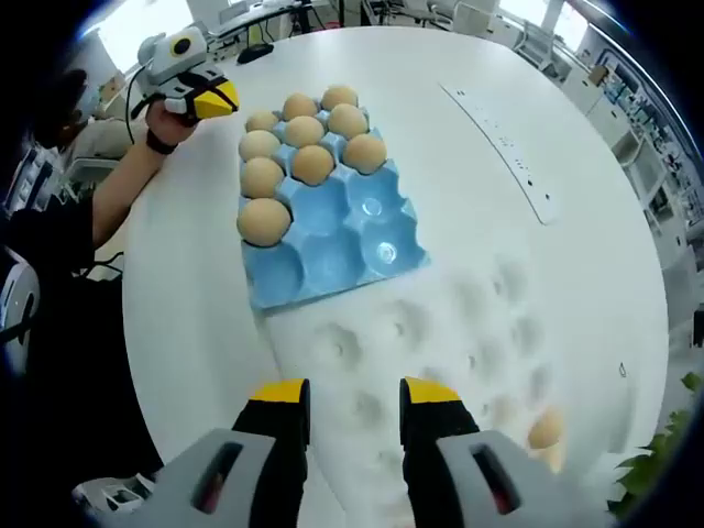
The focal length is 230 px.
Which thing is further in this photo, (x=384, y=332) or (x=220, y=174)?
(x=220, y=174)

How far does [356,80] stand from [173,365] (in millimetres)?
485

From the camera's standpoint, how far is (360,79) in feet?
0.956

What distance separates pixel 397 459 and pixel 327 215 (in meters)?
0.212

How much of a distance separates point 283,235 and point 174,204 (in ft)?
0.682

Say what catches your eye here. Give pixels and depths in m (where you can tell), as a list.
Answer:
- blue egg tray (330, 226): 0.190 m
- white table (573, 285)

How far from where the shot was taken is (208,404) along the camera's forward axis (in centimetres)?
17.3

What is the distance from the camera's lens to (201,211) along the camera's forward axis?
229mm

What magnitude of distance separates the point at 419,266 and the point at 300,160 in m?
0.135

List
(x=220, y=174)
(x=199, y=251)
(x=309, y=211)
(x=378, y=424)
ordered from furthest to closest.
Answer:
1. (x=220, y=174)
2. (x=199, y=251)
3. (x=309, y=211)
4. (x=378, y=424)

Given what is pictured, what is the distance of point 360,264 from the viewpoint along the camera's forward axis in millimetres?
180

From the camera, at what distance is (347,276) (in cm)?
17.8

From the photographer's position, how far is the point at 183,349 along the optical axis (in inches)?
7.39

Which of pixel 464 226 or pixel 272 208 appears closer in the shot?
pixel 272 208

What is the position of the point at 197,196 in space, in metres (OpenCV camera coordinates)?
(-0.204, -0.098, 0.235)

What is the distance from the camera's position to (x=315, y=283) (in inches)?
6.84

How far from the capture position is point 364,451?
5.53 inches

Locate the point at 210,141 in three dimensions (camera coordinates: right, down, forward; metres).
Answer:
(-0.225, -0.203, 0.264)
